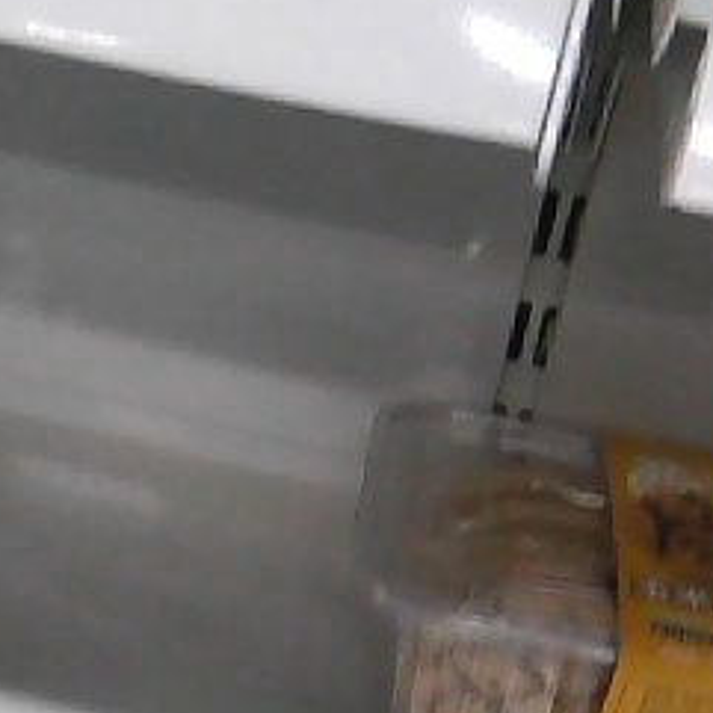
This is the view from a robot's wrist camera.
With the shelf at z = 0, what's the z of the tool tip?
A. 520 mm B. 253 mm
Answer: B
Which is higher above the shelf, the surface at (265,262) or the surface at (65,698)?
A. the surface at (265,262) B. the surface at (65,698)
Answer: A
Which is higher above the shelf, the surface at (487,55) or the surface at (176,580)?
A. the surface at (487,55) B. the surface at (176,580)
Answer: A
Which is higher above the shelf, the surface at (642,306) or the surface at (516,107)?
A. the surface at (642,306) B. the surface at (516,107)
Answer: B
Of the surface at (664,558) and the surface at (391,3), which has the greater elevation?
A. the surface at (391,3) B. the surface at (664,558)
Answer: A
